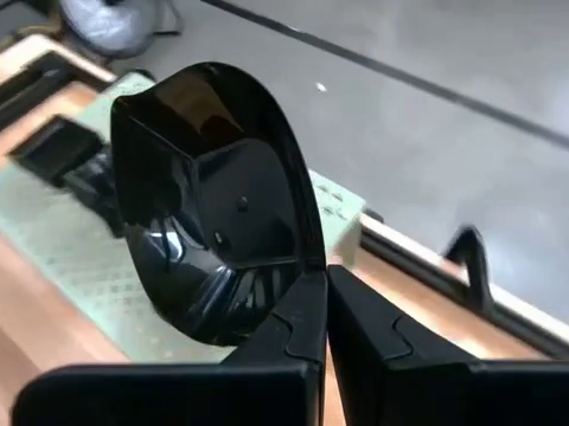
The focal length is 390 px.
**Is the distance from the camera to point [538, 141] greater than the distance to the black plate @ [217, 201]?**
yes

**How long would a straight line from point [26, 110] to the black plate @ [217, 201] be?**
2.1 ft

**What distance is point [350, 170] from the camera at?**
It's 5.3 ft away.

**Does point [26, 110] appear closer to the camera than point [218, 57] in this picture?**
yes

**Point [353, 212] is how far from point [218, 57]?**
That's roughly 6.6 ft.

**How far does point [353, 212] lie from the point of view of this shot?**
1.1 ft from the camera.

**Based on this photo, what's the distance between point [333, 20] and point [350, 170]?**
Best guess: 3.6 ft.

**Under 15 ft from the camera, point [333, 20]?**
yes

